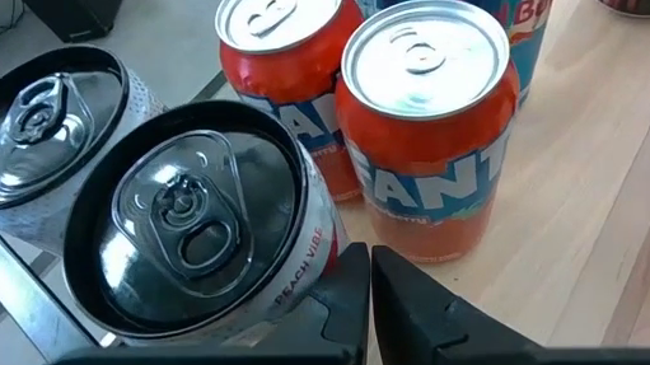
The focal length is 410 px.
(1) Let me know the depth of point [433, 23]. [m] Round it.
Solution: 0.14 m
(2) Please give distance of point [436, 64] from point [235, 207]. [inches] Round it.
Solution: 3 in
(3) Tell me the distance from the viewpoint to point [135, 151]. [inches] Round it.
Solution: 4 in
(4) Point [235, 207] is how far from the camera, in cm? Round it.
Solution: 10 cm
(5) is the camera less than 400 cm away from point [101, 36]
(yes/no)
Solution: Yes
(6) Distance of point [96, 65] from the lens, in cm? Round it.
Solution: 12 cm
